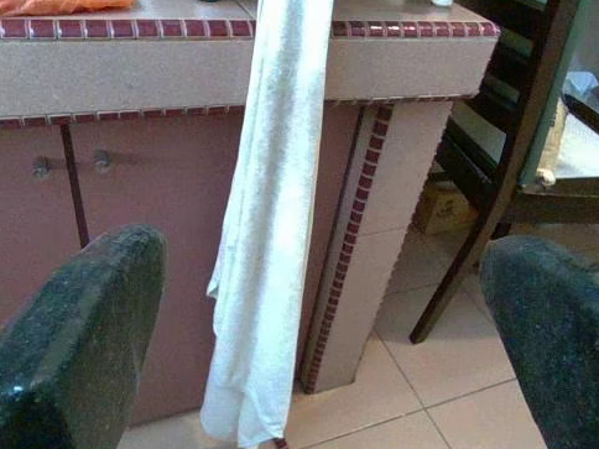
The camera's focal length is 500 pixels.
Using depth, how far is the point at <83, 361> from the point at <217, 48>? roughly 0.390 metres
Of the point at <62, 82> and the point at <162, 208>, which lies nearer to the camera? That's the point at <62, 82>.
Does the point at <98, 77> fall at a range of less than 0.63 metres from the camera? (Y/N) Y
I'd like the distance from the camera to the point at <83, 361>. I'd estimate 0.062 metres.
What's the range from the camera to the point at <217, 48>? It's 0.413 metres away.
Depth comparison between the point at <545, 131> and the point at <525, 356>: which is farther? It's the point at <545, 131>.
